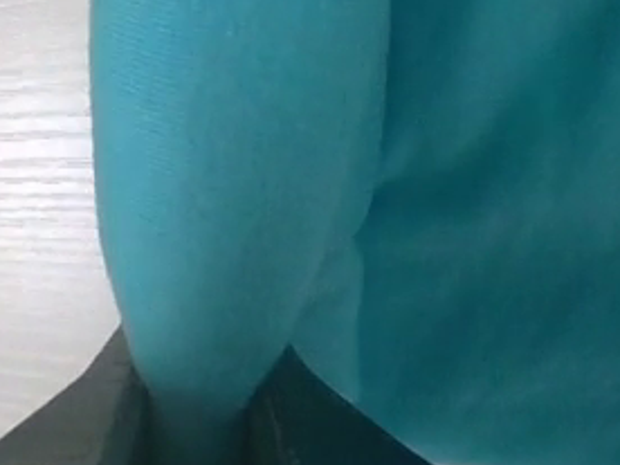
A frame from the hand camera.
depth of the surface at (48,423)
[A] 142 mm
[B] 90 mm
B
is the surface at (162,432) nearer to camera compared to the white table at (1,122)
[A] No
[B] Yes
B
Out of the surface at (75,117) and the surface at (171,48), which is closer in?
[A] the surface at (171,48)
[B] the surface at (75,117)
A
Report the depth value at the surface at (171,400).
[A] 50 mm
[B] 104 mm
[C] 455 mm
[D] 218 mm
B
How far away does the surface at (558,338) sit from the point where this was shot?
[A] 111 mm
[B] 162 mm
B
How far is the surface at (39,270) from me, looking through this camera?
[A] 658 mm
[B] 201 mm
[C] 364 mm
[D] 1190 mm
B
So how far is the surface at (48,423) from the white table at (1,122)?
[A] 65 mm
[B] 229 mm
[C] 35 mm
[D] 122 mm
D
